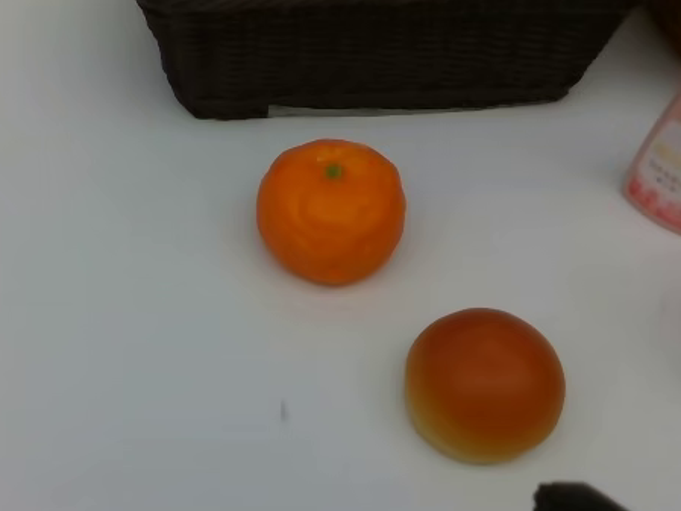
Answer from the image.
Edge to edge, the tangerine spans 2.7 inches.
Measured point to point, the dark brown basket at [387, 15] and the tangerine at [329, 211] are 4.2 inches apart.
